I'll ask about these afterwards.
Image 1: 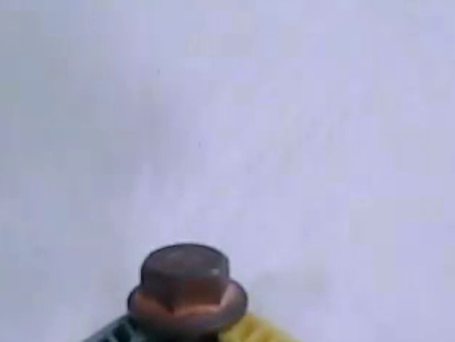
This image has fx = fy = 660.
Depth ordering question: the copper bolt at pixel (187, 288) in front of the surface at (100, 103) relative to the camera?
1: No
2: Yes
2: Yes

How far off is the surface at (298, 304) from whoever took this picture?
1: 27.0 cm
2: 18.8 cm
2: 18.8 cm

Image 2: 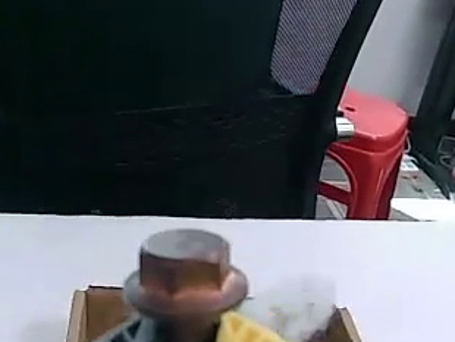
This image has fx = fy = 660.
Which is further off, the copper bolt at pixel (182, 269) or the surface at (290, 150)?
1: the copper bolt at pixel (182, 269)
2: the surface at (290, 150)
2: the surface at (290, 150)

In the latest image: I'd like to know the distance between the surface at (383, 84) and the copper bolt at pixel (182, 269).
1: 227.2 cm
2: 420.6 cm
1: 227.2 cm

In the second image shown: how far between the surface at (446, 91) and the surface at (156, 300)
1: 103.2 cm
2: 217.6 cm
2: 217.6 cm

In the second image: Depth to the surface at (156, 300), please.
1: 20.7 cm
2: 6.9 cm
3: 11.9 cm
3: 11.9 cm

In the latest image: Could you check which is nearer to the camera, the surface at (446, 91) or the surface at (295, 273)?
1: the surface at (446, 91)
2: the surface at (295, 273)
2: the surface at (295, 273)

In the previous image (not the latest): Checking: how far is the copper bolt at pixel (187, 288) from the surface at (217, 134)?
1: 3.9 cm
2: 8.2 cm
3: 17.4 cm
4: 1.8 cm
2: 8.2 cm

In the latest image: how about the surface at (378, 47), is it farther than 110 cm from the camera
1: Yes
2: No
1: Yes

